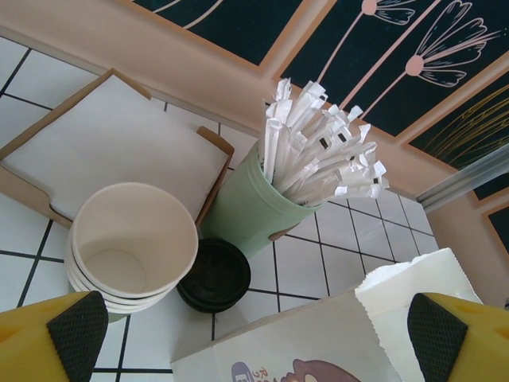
Drag the shallow brown cardboard tray at x=14, y=187 horizontally toward the nearest side edge of the frame. Which of its sides is at the front, left or right?
Left.
Going by the picture, should the shallow brown cardboard tray at x=14, y=187 be shifted right or left to make it more off-centre?
Left.
Which way, left or right, should a helper shove the black round lid, as seen by the camera, so the gap between it and the gripper grows?
Left.
